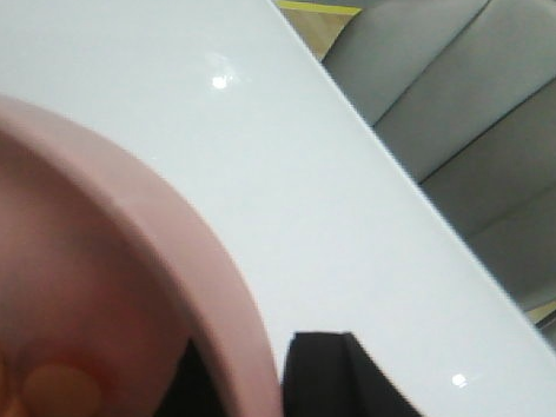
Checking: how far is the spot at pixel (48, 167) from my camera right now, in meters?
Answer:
0.132 m
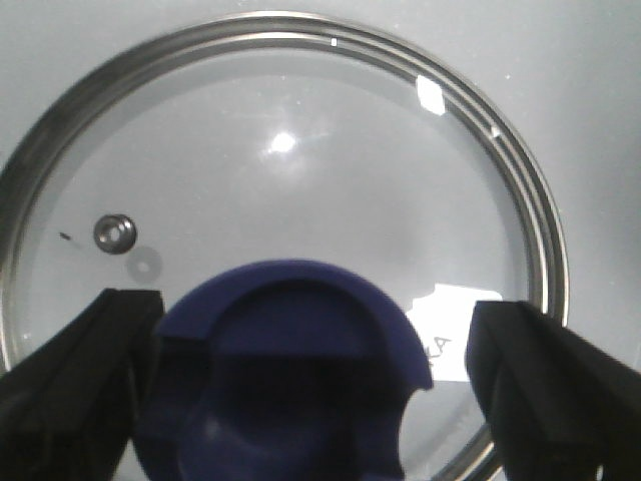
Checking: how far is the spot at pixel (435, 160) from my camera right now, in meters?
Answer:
0.154 m
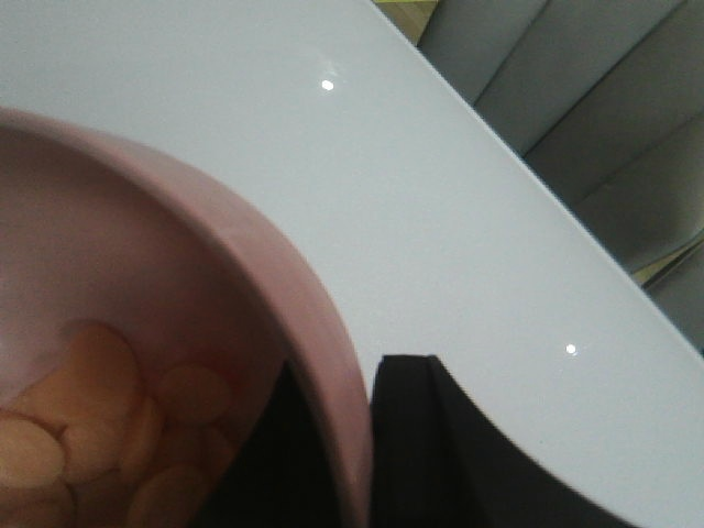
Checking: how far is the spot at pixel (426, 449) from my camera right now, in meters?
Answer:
0.088 m
